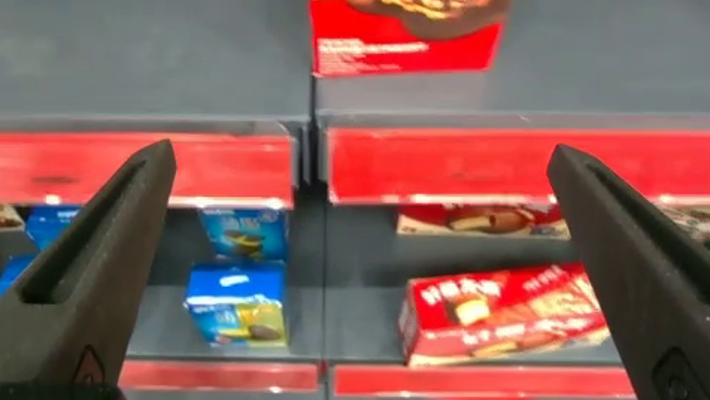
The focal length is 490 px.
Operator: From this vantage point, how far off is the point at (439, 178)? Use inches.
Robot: Maybe 9.9 inches.
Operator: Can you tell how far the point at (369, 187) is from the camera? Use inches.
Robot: Close to 10.0 inches.
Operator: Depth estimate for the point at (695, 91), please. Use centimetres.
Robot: Roughly 25.8 centimetres from the viewpoint.
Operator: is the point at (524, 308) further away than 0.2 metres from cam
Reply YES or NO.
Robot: YES
